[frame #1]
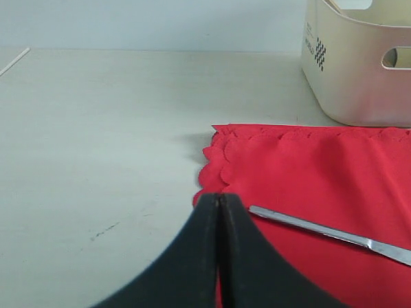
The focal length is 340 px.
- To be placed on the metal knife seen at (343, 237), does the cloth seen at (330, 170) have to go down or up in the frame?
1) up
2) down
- 2) down
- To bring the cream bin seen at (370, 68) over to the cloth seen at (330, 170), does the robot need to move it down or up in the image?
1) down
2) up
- 1) down
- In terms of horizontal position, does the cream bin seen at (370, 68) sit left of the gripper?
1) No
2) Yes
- 1) No
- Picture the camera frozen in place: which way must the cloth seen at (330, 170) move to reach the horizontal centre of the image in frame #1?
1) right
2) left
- 2) left
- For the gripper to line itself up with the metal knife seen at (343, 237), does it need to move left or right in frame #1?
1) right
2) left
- 1) right
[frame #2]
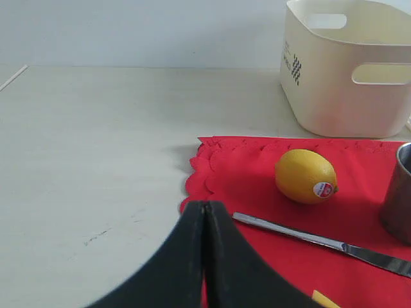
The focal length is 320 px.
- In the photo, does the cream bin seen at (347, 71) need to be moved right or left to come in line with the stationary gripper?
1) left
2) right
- 1) left
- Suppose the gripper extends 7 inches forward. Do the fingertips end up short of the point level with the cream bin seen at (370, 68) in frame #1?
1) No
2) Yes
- 2) Yes
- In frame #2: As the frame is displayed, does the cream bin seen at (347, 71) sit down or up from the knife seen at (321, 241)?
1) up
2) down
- 1) up
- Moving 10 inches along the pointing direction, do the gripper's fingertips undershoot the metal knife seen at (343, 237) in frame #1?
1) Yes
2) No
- 2) No
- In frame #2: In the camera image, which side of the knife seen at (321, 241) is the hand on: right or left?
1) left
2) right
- 1) left
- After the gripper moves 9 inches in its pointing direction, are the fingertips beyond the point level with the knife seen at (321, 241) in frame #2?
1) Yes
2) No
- 1) Yes
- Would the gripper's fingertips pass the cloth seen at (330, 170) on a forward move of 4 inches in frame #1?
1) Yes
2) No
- 2) No
